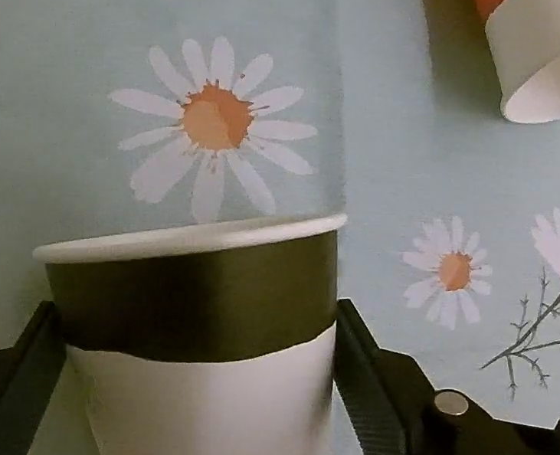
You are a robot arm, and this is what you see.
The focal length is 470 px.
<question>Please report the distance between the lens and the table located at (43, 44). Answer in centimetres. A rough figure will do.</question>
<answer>14 cm.</answer>
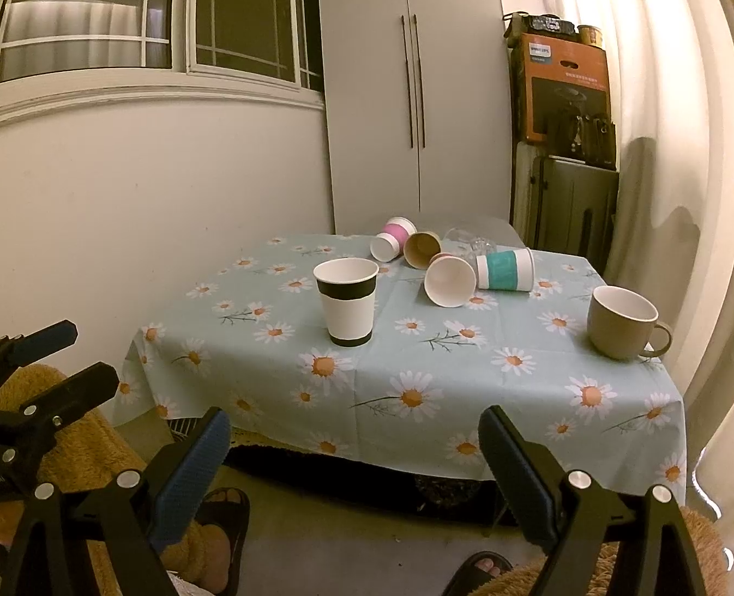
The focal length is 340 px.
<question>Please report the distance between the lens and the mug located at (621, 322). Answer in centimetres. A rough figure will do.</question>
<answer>31 cm.</answer>
